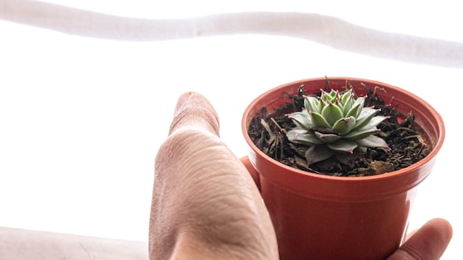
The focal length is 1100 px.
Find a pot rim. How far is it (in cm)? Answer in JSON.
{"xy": [369, 84], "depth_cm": 49.2}
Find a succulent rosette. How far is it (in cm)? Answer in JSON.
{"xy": [335, 126], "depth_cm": 44.2}
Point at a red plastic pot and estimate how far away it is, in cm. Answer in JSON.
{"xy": [340, 204], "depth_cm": 44.1}
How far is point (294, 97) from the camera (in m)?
0.487
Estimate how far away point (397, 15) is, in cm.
60.9
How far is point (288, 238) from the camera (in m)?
0.467
